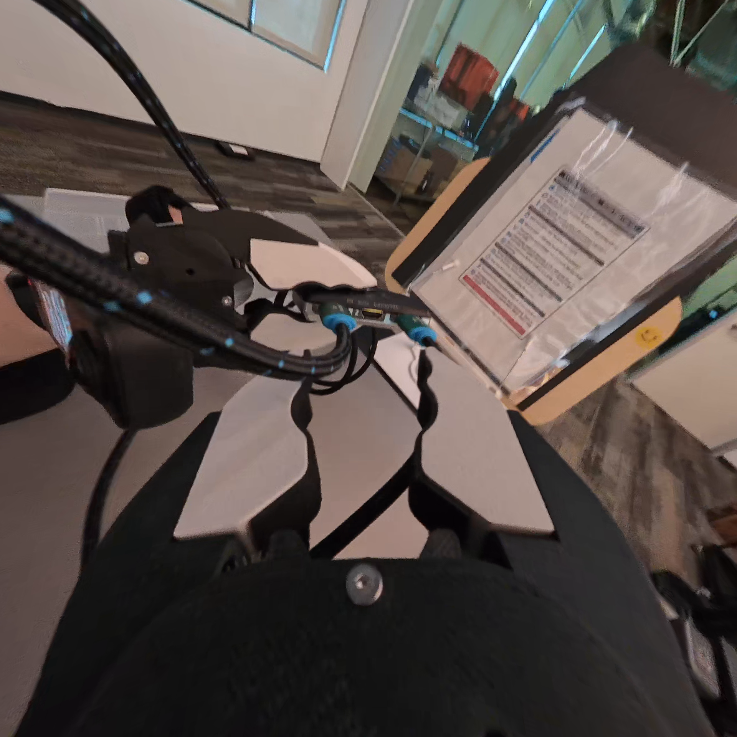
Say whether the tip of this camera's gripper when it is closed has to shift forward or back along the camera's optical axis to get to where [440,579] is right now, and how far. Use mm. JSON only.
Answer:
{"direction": "back", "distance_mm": 94}

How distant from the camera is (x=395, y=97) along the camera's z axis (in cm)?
289.4

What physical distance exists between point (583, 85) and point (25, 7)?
2739mm

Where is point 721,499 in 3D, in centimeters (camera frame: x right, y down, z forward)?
(283.1, 104.8, 248.0)

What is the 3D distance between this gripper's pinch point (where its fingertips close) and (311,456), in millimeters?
74

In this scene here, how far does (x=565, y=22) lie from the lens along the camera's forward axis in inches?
163.40

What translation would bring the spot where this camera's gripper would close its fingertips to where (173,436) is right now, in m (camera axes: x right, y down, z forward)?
(-0.217, 0.083, 0.202)

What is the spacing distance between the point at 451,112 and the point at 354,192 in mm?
1145

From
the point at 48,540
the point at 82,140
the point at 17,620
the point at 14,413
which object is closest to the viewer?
the point at 17,620

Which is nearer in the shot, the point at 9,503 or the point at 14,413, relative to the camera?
the point at 9,503

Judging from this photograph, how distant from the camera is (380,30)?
8.184ft

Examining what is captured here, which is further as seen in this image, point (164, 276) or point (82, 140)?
point (82, 140)

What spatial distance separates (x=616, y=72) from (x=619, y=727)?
2.056 feet

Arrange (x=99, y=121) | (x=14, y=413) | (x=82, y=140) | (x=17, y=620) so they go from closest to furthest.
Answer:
(x=17, y=620) < (x=14, y=413) < (x=82, y=140) < (x=99, y=121)

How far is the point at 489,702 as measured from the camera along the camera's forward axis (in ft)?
0.128

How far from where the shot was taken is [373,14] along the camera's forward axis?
2.498 metres

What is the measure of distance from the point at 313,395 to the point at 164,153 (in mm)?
2605

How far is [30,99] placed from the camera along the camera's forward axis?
1792mm

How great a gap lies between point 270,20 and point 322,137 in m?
0.918

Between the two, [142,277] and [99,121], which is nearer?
[142,277]

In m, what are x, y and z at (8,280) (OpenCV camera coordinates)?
(-0.236, -0.058, 0.203)

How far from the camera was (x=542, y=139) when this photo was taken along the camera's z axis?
393mm

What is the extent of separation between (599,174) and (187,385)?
487 mm

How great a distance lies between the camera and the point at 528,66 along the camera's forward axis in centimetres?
431.6

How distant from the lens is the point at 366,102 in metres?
2.764

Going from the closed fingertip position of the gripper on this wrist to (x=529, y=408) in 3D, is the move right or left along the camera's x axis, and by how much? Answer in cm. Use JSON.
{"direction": "right", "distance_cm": 22.1}

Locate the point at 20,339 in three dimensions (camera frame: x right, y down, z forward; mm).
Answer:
(-265, -22, 236)
